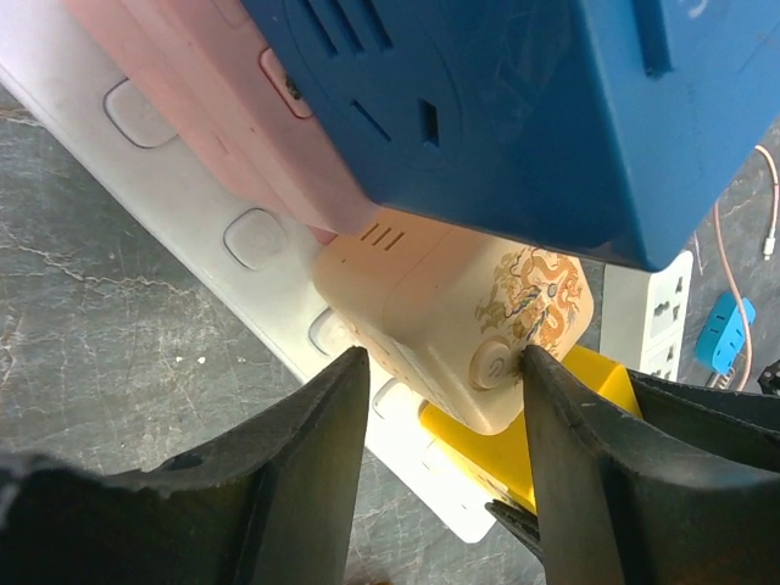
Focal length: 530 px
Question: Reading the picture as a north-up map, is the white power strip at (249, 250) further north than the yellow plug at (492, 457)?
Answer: Yes

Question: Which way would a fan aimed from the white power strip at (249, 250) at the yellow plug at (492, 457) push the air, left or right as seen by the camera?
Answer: Right

